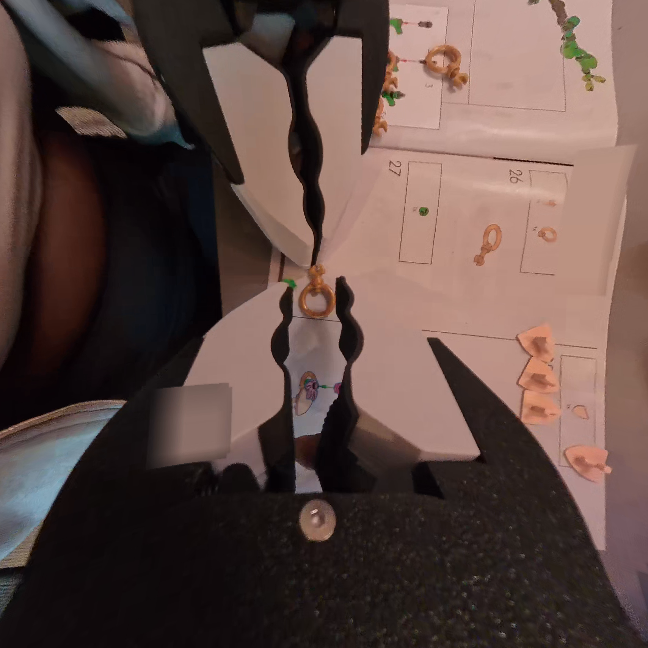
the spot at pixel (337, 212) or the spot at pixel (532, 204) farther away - the spot at pixel (532, 204)
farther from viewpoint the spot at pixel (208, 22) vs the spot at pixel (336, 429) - the spot at pixel (336, 429)
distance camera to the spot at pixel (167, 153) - 29.3 cm
